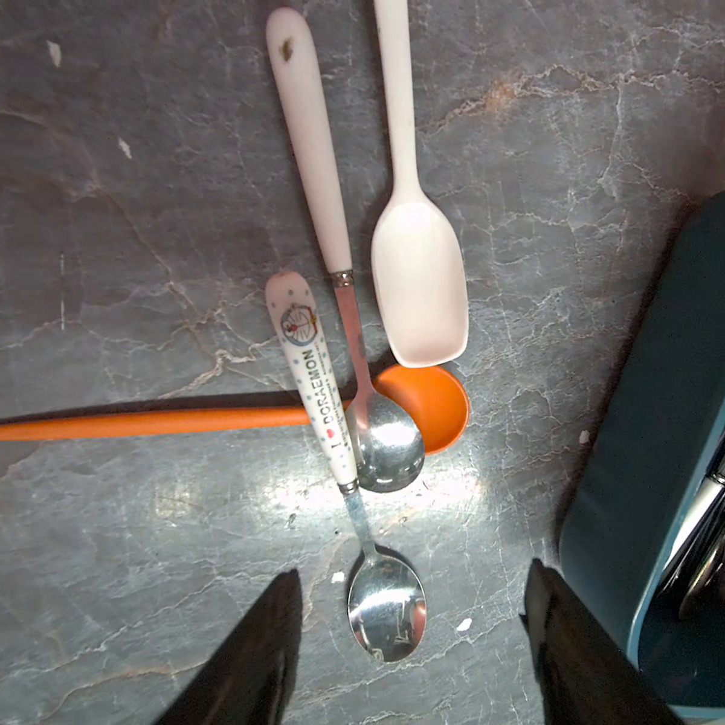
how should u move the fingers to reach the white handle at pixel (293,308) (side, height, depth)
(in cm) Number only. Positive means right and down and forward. (-4.1, -4.0, 6.9)
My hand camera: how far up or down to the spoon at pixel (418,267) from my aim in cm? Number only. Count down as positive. -4.5
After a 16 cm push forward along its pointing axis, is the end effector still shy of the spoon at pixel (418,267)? no
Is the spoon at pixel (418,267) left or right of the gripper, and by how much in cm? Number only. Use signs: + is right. 0.1
